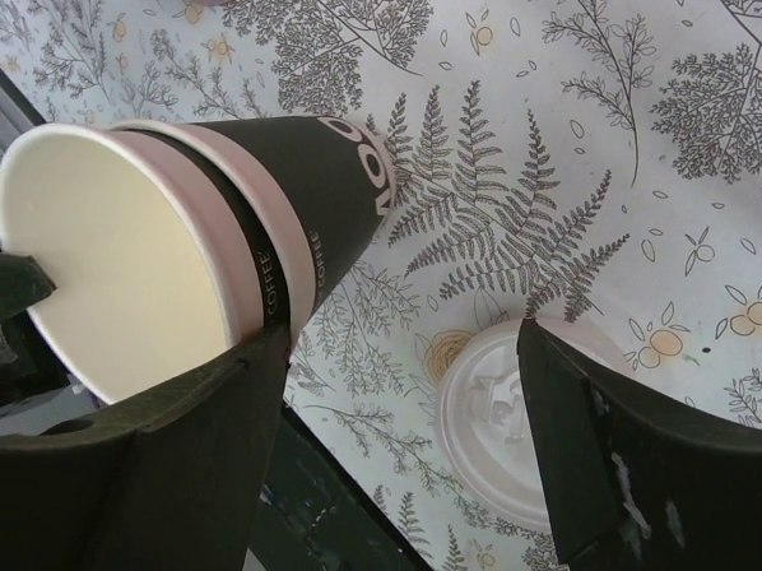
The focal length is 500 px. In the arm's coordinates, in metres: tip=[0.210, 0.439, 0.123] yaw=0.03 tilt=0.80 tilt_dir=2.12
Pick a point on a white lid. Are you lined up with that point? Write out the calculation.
White lid: at (482, 425)
Where the gripper would land if lowered vertically: (505, 272)
Gap right in the image ~ -0.001 m
Gap up in the image ~ -0.068 m
Image right, in the arm's axes = (cos(yaw), sin(yaw)) = (cos(0.03), sin(0.03)) = (1.000, 0.030)
Image up, in the arm's axes = (-sin(yaw), cos(yaw)) = (-0.030, 1.000)
Move = gap right * image right + gap up * image up = -0.001 * (1.000, 0.030) + (-0.068) * (-0.030, 1.000) = (0.001, -0.068) m
New position = tip + move = (0.210, 0.439) + (0.001, -0.068) = (0.211, 0.371) m
Distance to move = sqrt(0.001**2 + (-0.068)**2) = 0.068 m
Lined up (within 0.02 m)? 0.068 >= 0.02, so no
